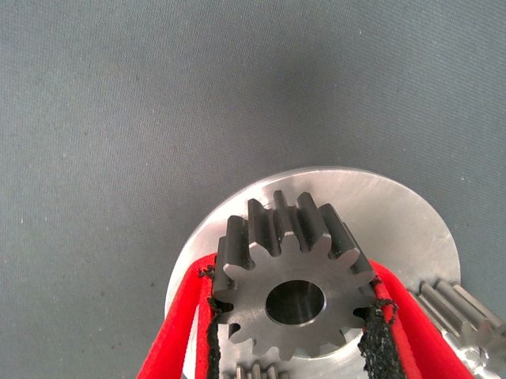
If you read the photo like a line of English text, does the disc come after or before the middle? -> After
Pulling the disc to centre it in the picture: is the leading edge its left or right side? -> Left
